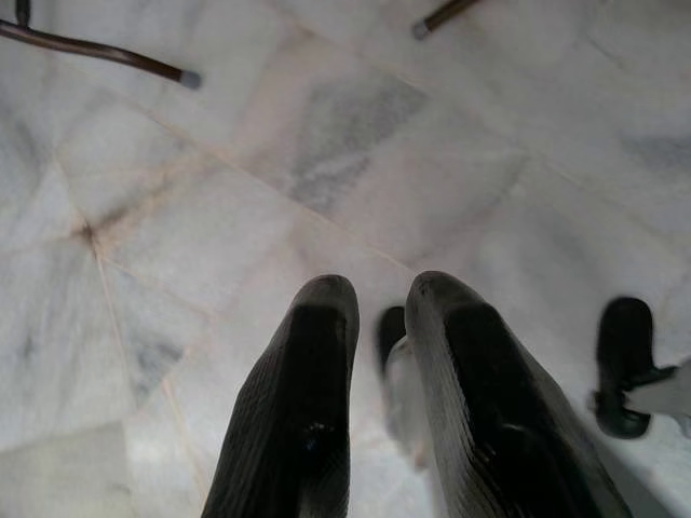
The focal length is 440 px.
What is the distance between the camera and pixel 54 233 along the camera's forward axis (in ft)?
2.499

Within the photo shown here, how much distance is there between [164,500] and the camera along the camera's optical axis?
27.83 inches

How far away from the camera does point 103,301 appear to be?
0.741 meters

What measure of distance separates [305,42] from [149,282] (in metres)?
0.483

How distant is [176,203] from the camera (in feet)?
2.426

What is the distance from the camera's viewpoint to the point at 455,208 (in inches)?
27.11

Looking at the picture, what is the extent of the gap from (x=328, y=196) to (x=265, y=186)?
0.356 feet

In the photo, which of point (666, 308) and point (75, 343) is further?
point (75, 343)

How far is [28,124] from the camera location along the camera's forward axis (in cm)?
79.7

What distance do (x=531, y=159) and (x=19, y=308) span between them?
2.935 feet

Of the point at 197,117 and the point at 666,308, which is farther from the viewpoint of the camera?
the point at 197,117

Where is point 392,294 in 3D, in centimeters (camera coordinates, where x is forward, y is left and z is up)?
(69.0, -7.0, -5.5)

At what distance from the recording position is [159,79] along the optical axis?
769mm

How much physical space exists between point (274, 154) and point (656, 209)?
1.975 feet

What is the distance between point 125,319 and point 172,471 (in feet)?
0.849

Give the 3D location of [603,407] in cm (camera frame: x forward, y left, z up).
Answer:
(63.1, -37.0, -21.5)

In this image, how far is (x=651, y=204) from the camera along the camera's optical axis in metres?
0.660

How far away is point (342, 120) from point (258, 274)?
28.9cm

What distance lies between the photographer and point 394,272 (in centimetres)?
69.2

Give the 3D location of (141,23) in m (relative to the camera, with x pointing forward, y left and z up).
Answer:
(0.793, 0.375, 0.430)
